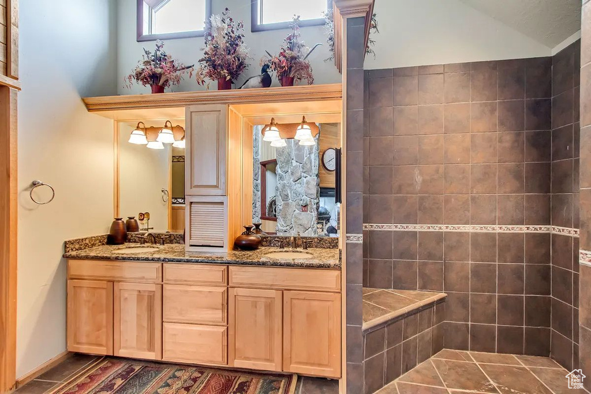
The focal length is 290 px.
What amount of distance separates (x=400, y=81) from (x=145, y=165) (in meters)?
2.42

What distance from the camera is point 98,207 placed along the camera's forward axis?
8.20 ft

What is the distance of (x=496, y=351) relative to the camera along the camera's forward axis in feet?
7.55

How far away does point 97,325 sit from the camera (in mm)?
2145

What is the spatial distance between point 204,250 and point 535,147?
270cm

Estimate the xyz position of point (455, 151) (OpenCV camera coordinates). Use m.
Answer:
(1.31, -0.37, 2.37)

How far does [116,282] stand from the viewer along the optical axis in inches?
83.7

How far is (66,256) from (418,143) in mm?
2900

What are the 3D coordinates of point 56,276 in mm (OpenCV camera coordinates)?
(-1754, 585, 2125)

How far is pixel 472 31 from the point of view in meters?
2.34

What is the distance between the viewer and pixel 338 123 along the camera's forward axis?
2.50 meters

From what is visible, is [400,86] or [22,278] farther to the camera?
[400,86]

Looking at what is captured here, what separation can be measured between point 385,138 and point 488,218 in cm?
104

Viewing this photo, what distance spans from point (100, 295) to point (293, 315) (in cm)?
145

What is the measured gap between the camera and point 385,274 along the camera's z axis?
250 centimetres

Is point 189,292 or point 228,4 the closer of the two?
point 189,292

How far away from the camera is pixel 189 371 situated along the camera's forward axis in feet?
6.73

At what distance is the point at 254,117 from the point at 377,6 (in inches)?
55.6

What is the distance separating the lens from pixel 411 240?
2455 millimetres

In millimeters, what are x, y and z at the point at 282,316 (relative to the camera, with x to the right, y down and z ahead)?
(-88, 813, 1958)

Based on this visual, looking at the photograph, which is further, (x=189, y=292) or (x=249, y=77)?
(x=249, y=77)
